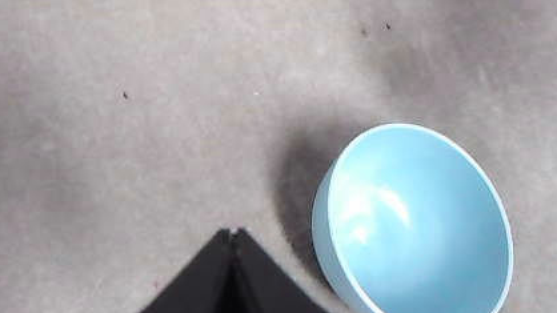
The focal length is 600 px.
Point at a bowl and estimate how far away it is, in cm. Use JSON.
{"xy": [412, 233], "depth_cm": 38.5}
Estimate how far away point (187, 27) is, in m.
0.395
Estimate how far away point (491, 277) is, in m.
0.346
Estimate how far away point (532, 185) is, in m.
0.454
